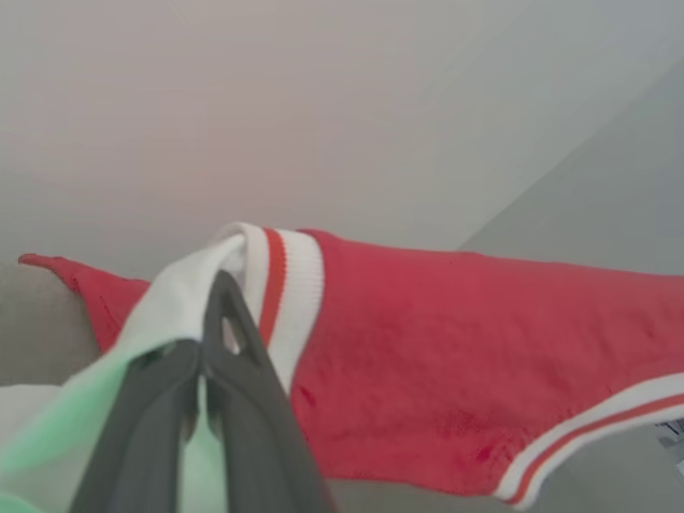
(1) delta depth point x=146, y=259 vs point x=44, y=351? Measure in m. Leave out the unit.
Solution: 0.259
(2) Tell me the distance from the viewpoint to point x=93, y=254. Measure in m. Leave out the unit.
Solution: 0.494
(3) distance camera point x=584, y=506
Measure in m. Leave out the unit.
Solution: 0.523
(4) Q: distance between point x=584, y=506 and point x=146, y=259? Measure in m. Leave out the unit.
Solution: 0.444
